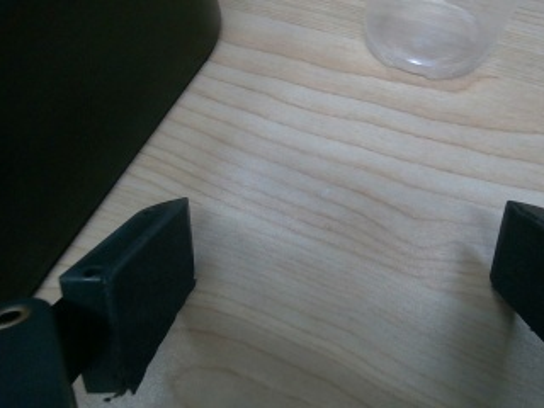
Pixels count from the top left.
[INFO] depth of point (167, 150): 12.5 cm
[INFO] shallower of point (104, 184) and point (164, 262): point (164, 262)
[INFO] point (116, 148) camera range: 11.3 cm
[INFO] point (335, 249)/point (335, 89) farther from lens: point (335, 89)
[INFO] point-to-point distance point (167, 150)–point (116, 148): 1.7 cm
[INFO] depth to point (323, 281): 10.0 cm
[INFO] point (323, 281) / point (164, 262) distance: 4.3 cm
